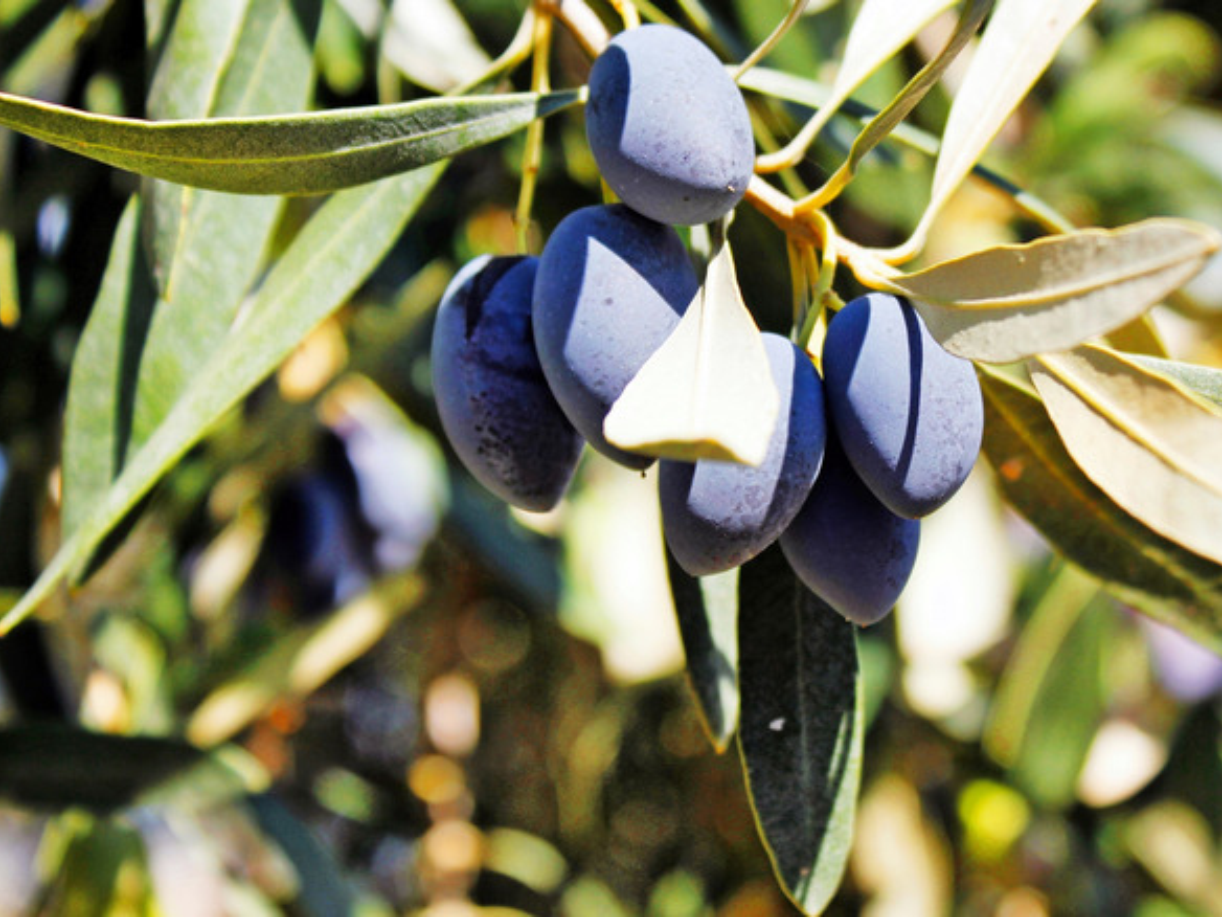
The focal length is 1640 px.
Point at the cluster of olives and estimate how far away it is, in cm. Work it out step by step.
Pixel: (637, 298)
Endpoints: (557, 227), (913, 553)
Apparent size = √((913 - 557)² + (553 - 227)²) = 483 px
True size ≈ 4.2 cm
Depth = focal length · true size / apparent size = 1640 · 4.2 / 483 = 14.3 cm
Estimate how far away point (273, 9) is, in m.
0.18
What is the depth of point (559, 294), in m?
0.14
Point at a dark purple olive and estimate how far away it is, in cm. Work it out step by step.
Pixel: (605, 310)
Endpoints: (589, 442), (624, 208)
Apparent size = √((624 - 589)² + (442 - 208)²) = 237 px
True size ≈ 2.0 cm
Depth = focal length · true size / apparent size = 1640 · 2.0 / 237 = 13.8 cm
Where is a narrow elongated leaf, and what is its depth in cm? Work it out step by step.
Pixel: (250, 350)
Endpoints: (3, 631), (438, 166)
Apparent size = √((438 - 3)² + (631 - 166)²) = 637 px
True size ≈ 6.2 cm
Depth = focal length · true size / apparent size = 1640 · 6.2 / 637 = 16.0 cm
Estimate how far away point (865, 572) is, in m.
0.15
